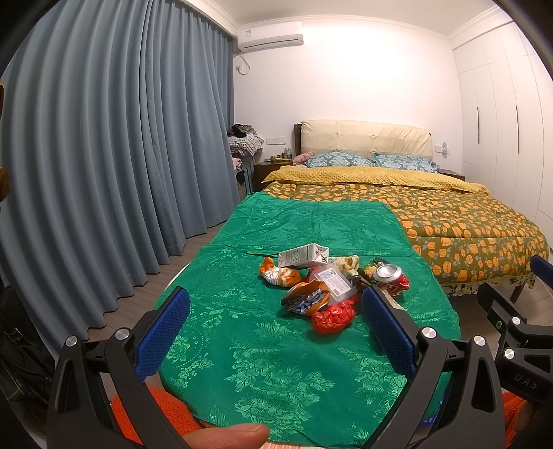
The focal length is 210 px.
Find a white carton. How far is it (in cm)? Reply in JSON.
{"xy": [311, 255], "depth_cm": 42.1}
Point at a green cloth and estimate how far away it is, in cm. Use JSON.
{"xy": [242, 360], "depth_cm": 29.4}
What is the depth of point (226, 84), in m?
2.205
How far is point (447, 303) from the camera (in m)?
0.325
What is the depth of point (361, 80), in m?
1.941
